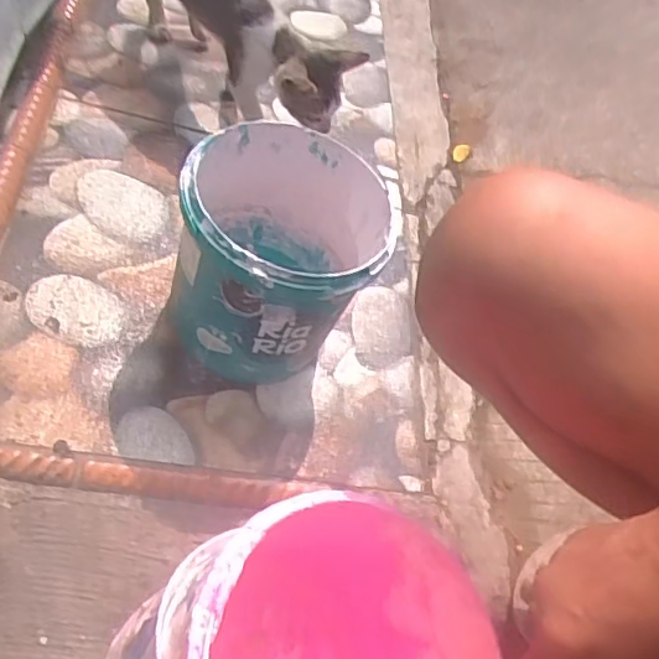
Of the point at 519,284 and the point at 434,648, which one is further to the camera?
the point at 434,648

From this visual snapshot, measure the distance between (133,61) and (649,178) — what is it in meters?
0.67

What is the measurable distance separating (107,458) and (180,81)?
1.567 ft

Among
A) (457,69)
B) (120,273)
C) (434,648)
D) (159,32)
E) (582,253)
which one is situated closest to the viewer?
(582,253)

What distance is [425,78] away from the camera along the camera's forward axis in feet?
3.29

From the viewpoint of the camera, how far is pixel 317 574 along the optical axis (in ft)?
1.71

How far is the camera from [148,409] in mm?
568

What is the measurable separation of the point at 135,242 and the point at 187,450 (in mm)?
221

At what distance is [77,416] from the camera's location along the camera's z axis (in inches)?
21.57

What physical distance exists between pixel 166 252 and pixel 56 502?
0.843 feet

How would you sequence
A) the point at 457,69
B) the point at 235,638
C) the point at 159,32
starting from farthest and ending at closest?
the point at 457,69
the point at 159,32
the point at 235,638

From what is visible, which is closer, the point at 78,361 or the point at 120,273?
the point at 78,361

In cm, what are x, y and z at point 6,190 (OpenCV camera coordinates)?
(-29.3, -12.7, 64.0)

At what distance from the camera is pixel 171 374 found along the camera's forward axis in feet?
1.96

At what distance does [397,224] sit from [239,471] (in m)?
0.36

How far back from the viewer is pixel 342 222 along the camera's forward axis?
0.62 metres

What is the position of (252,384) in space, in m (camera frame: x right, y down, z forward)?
(-0.067, 0.048, 0.611)

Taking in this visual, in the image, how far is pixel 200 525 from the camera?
549 millimetres

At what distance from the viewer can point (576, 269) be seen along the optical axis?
1.120 feet

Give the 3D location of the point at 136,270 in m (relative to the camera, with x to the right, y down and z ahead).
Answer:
(-0.178, -0.054, 0.650)

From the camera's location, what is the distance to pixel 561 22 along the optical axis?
44.23 inches

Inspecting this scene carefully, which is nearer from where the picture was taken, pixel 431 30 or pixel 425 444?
pixel 425 444

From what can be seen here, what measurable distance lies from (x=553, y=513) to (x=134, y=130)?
1.864 feet
